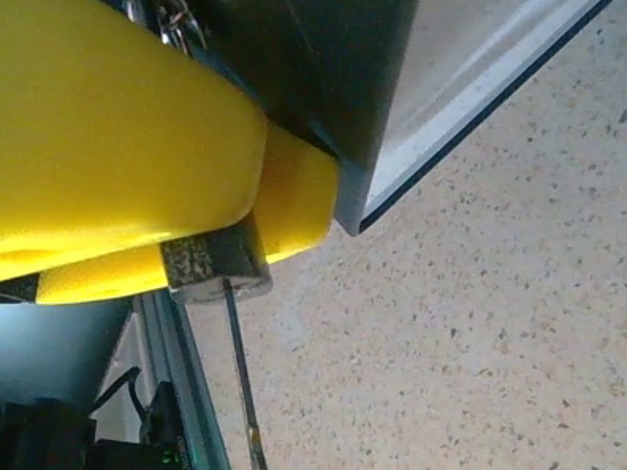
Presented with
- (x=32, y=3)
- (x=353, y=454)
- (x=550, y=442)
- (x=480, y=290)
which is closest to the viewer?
(x=32, y=3)

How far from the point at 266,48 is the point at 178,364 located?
1.644 ft

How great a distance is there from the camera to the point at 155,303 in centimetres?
67.1

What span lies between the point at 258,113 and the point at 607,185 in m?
0.18

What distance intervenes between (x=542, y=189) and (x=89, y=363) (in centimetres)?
68.3

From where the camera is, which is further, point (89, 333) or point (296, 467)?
point (89, 333)

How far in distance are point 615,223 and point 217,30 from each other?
0.553 ft

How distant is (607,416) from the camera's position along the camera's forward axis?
0.20 meters

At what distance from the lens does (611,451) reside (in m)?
0.20

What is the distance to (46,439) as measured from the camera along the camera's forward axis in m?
0.41

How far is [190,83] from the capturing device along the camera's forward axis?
7.3 centimetres

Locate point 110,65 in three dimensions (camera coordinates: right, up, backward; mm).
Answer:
(-23, 19, -69)

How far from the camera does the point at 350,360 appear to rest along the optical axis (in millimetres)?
330

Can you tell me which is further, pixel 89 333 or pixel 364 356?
pixel 89 333

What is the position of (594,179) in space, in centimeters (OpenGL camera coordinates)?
(10.0, 1.9, -23.2)

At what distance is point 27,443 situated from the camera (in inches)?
15.97

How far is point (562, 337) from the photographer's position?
223mm

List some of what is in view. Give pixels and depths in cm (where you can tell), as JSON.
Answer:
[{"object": "padlock", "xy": [217, 260], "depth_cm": 8.3}, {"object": "counter", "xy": [580, 372], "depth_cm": 21.3}, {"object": "key", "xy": [243, 386]}]
